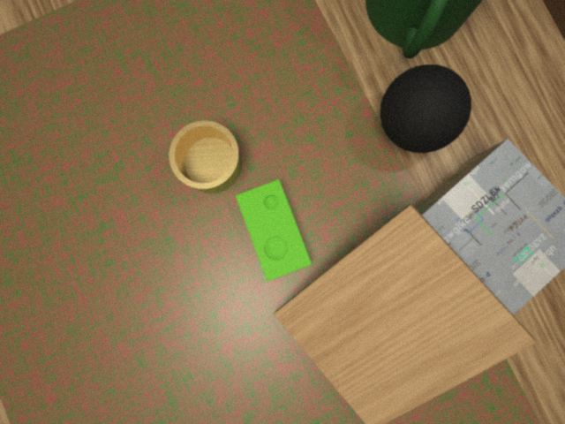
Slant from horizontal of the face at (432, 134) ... 53 deg
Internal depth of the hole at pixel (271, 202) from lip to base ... 0.4 centimetres
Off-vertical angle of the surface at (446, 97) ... 81 deg
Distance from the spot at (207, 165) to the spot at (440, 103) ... 18.6 centimetres
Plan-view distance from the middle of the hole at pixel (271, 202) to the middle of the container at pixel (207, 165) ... 6.3 centimetres
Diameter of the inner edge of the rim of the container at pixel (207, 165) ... 4.6 centimetres
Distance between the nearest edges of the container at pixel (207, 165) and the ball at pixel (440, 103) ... 11.5 centimetres
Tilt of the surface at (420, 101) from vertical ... 65 deg
